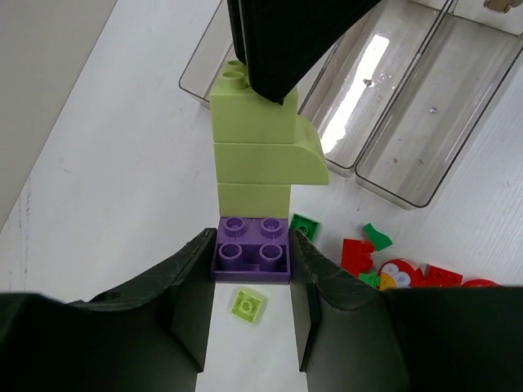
### If a horizontal line swept up the image from its bottom edge, which would it touch first, the lime-green studded brick at (297,162) or the purple round lego at (271,252)?
the purple round lego

### If objects in the photo were listed from top to bottom, which of the lime-green studded brick at (297,162) or the purple round lego at (271,252) would come earlier?
the lime-green studded brick

